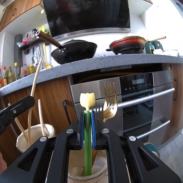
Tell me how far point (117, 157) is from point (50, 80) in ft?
1.14

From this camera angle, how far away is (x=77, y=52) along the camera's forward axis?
19.98 inches

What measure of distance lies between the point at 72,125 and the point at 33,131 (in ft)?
0.37

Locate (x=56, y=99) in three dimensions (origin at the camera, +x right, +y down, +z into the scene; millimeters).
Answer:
(-147, 34, 341)

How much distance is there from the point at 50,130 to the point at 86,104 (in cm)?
8.0

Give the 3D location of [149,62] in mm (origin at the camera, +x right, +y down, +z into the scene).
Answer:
(255, -128, 306)

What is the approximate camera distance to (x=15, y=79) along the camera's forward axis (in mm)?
582

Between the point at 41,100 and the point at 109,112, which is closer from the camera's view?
the point at 109,112

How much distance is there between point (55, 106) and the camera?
0.34 meters

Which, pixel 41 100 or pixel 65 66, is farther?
pixel 41 100

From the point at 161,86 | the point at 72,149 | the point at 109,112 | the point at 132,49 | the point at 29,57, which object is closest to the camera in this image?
the point at 72,149

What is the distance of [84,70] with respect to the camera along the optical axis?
300 mm

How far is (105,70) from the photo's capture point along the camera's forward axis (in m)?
0.44

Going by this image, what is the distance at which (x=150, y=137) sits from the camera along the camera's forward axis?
414 millimetres

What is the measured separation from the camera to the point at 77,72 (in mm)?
299

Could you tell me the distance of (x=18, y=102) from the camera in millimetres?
85

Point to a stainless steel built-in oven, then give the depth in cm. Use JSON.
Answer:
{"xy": [137, 101], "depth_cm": 31.5}

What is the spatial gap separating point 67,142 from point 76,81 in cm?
31.0
